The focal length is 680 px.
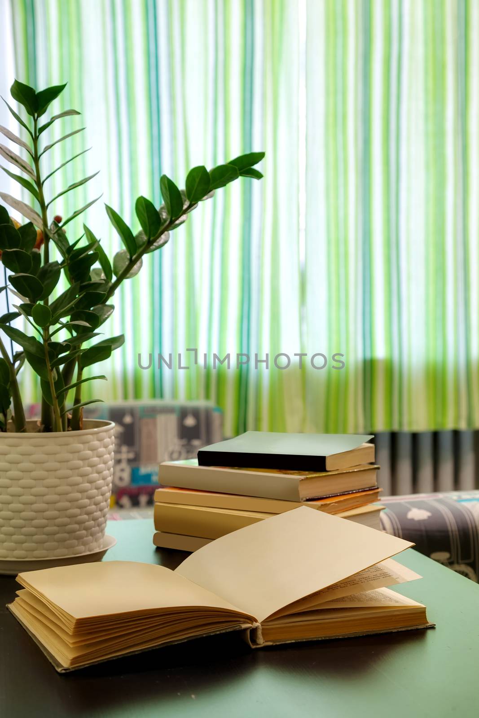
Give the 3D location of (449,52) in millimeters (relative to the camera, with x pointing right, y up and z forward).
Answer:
(774, 1131, 2523)

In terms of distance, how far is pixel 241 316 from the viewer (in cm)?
239

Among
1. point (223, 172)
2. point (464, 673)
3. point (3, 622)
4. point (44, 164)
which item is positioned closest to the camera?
point (464, 673)

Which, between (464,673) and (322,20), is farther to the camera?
(322,20)

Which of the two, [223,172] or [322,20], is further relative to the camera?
[322,20]

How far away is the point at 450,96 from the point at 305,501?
2274mm

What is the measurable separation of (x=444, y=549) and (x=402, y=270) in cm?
157

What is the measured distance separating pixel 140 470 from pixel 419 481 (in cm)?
124

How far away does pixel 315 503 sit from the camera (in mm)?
699

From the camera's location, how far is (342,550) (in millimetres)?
551

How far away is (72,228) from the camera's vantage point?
86.4 inches

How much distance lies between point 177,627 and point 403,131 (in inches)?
93.1

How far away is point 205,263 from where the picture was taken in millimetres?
2346

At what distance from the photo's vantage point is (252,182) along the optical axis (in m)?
2.37

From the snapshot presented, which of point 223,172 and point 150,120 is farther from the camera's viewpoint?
point 150,120

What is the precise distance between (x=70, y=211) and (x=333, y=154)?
955 mm

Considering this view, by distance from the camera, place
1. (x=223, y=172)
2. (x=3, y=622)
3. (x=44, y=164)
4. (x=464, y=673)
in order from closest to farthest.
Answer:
(x=464, y=673)
(x=3, y=622)
(x=223, y=172)
(x=44, y=164)

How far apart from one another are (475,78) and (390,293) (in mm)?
869

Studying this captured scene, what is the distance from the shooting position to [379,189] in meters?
2.52

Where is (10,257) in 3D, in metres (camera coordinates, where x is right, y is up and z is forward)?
(-0.22, 0.10, 0.66)

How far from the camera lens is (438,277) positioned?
257cm

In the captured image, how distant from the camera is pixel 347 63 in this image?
8.02ft

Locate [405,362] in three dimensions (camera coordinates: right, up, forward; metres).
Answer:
(0.62, -0.01, 2.56)
